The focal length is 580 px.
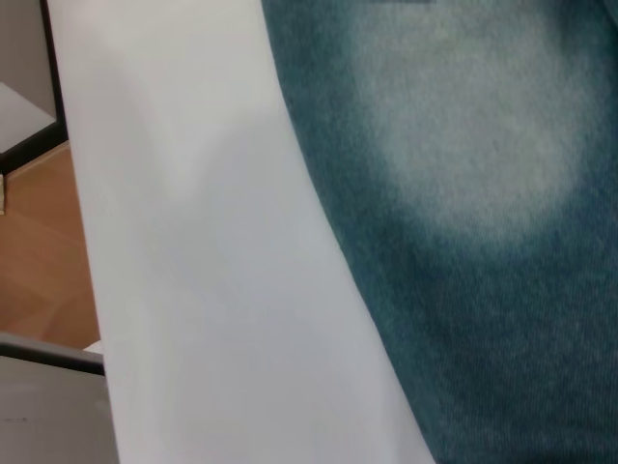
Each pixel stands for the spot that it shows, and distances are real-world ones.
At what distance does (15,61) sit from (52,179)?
0.263 metres

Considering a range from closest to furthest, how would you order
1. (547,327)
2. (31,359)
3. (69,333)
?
(547,327), (31,359), (69,333)

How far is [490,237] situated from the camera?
0.230 m

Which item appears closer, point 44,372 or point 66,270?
point 44,372

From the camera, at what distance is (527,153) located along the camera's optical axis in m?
0.235

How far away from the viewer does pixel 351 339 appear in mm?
236

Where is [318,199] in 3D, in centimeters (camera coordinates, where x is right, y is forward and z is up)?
(0.1, 26.4, 1.5)

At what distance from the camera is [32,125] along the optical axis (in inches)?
51.85

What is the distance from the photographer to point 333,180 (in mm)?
261

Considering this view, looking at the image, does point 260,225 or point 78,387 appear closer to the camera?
point 260,225

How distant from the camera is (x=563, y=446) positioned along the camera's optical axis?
196mm

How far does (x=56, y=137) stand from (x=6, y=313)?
0.411 meters

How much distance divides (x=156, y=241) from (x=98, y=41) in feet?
0.475

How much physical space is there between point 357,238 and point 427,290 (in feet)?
0.123

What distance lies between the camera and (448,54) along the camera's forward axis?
0.263 meters

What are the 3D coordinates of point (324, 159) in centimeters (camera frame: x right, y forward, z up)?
(0.4, 26.7, 3.4)

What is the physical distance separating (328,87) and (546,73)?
0.315 feet

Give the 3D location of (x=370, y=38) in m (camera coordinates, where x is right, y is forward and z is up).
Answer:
(0.026, 0.281, 0.093)

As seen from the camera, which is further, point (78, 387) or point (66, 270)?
point (66, 270)

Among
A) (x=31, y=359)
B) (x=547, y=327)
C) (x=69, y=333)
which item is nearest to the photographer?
(x=547, y=327)

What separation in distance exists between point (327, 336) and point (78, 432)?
16.67 inches

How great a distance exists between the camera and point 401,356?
0.738 feet

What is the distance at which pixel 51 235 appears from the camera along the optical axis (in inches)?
51.07
